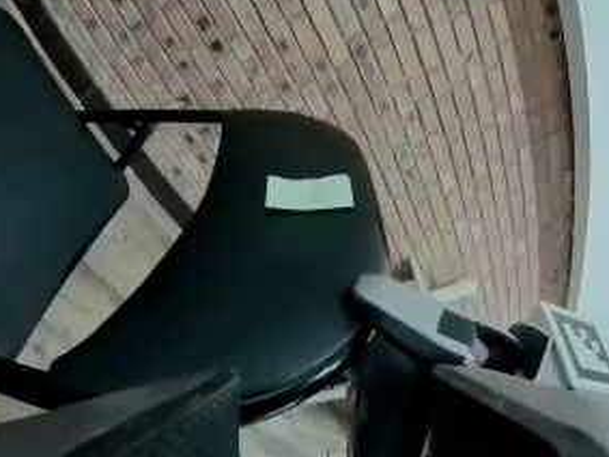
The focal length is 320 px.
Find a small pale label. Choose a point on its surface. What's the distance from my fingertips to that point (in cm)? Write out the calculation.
Where the fingertips would meet: at (354, 361), depth ≈ 11.0 cm
Small pale label: at (306, 190), depth ≈ 27.5 cm
Ahead = object depth - fingertip depth = 27.5 - 11.0 = 16.5 cm
Right of the fingertips ≈ -3.0 cm
Down from the fingertips ≈ -7.1 cm
Distance = √(ahead² + right² + down²) = √(16.5² + (-3.0)² + (-7.1)²) = 18.2 cm
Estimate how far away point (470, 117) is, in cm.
92.1
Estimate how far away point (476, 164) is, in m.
1.013
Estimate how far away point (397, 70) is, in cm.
84.1
